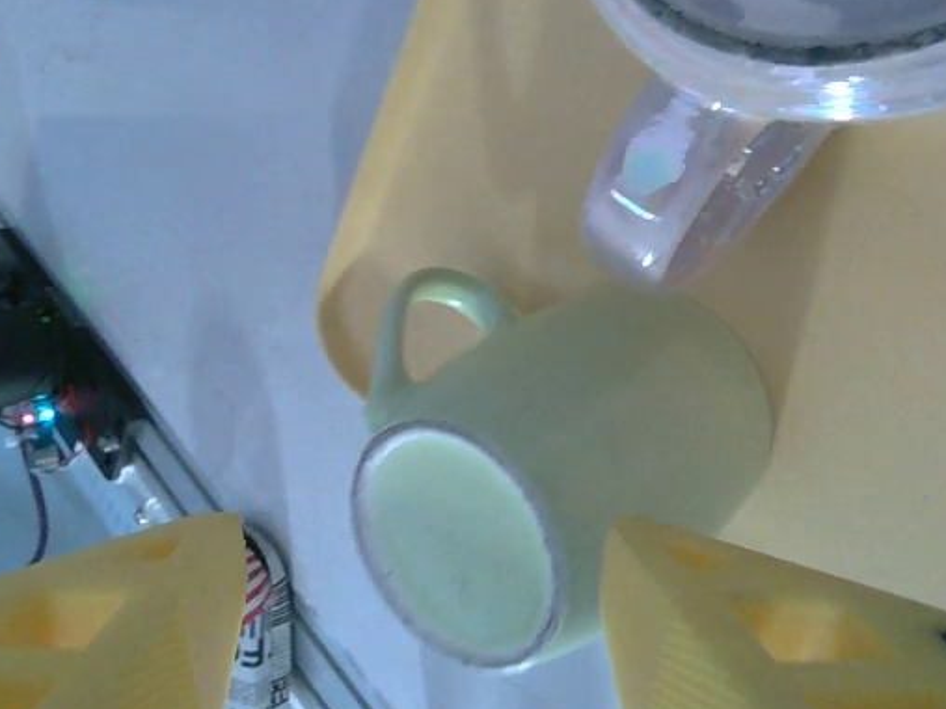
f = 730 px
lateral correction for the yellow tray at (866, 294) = Right by 116 millimetres
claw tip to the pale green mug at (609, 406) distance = 83 millimetres
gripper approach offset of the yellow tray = 101 millimetres
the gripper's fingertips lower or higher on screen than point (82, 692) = Higher
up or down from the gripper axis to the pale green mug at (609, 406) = Down
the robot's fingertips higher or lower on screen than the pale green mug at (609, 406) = Lower
